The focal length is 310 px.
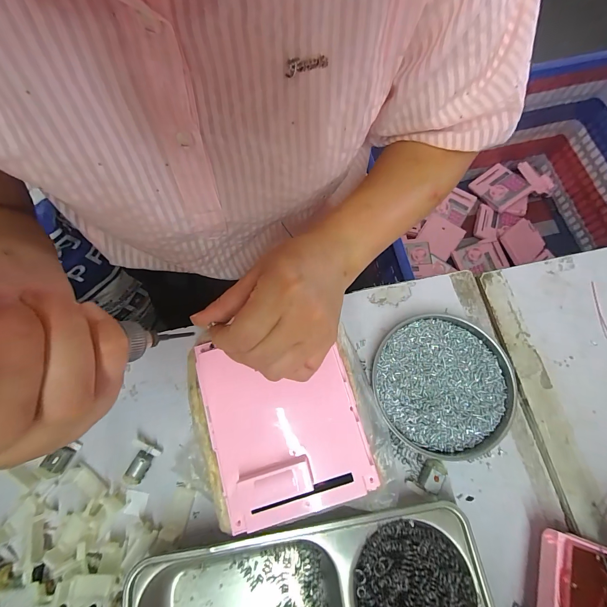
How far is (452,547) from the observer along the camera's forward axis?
255 millimetres

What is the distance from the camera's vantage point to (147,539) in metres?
0.277

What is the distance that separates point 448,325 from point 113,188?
32.3 cm

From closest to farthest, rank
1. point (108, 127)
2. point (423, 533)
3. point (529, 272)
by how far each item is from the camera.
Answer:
point (108, 127)
point (423, 533)
point (529, 272)

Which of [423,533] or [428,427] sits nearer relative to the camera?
[423,533]

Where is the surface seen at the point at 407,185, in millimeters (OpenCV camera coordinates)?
(93, -106, 275)

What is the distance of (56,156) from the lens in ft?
0.584

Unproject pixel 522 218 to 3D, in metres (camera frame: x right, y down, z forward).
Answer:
(0.755, -0.294, 1.057)

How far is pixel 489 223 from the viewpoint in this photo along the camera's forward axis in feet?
3.494

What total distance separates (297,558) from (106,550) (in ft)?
0.559

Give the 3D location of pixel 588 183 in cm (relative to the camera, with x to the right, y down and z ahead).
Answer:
(93.7, -39.4, 100.9)

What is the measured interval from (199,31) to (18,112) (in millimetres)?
103

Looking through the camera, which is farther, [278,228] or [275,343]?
[278,228]

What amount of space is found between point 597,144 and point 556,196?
18.9 cm

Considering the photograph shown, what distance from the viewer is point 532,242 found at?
1.029m

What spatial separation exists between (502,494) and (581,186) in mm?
1193

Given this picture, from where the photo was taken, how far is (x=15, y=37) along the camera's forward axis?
142 millimetres

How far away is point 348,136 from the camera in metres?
0.239

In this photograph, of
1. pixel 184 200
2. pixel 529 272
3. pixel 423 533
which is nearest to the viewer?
pixel 184 200

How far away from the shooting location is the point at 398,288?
0.354 metres

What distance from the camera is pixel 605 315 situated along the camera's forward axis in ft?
1.102

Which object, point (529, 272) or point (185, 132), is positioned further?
point (529, 272)
